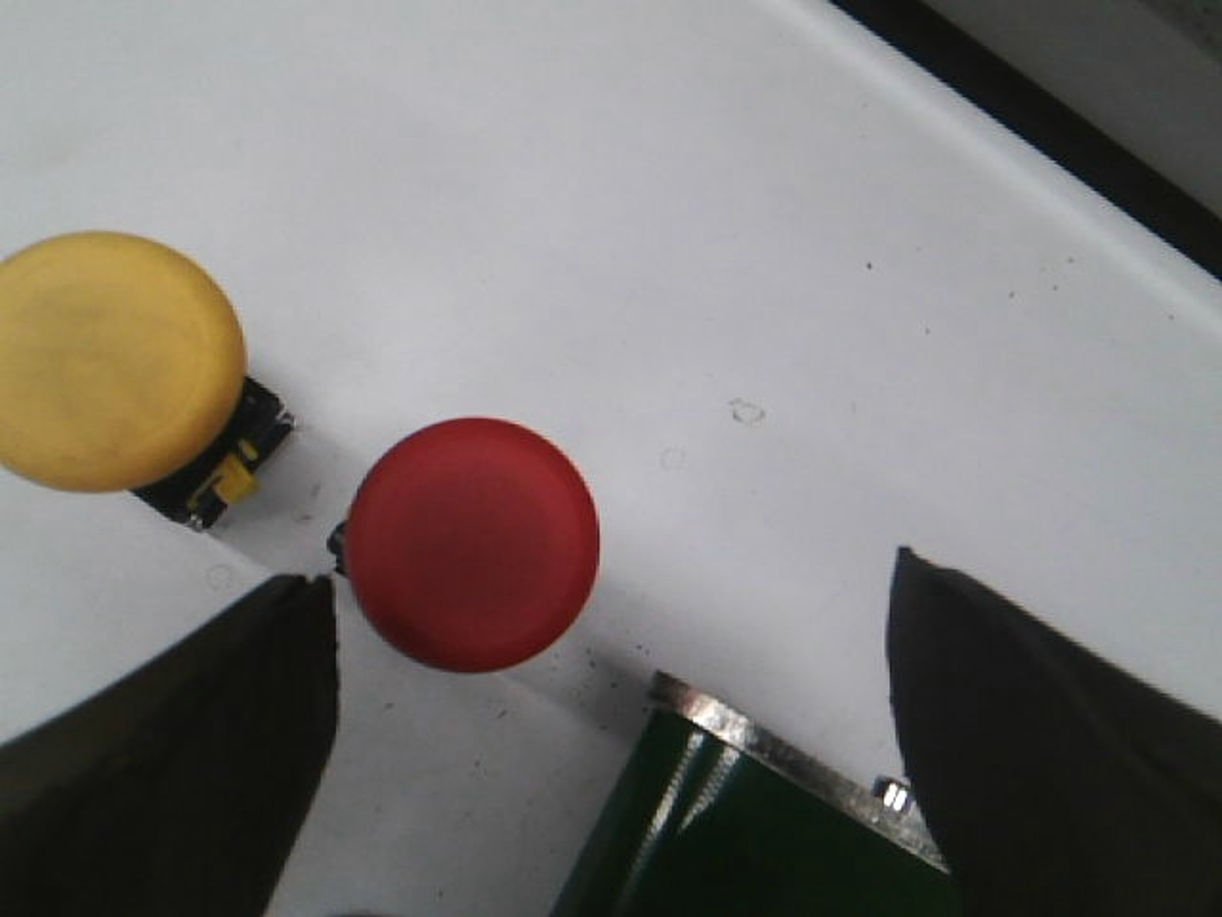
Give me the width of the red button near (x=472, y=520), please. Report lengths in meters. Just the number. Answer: 0.038
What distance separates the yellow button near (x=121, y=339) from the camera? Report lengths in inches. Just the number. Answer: 5.3
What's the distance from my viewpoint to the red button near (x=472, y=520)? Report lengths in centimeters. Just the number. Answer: 14.1
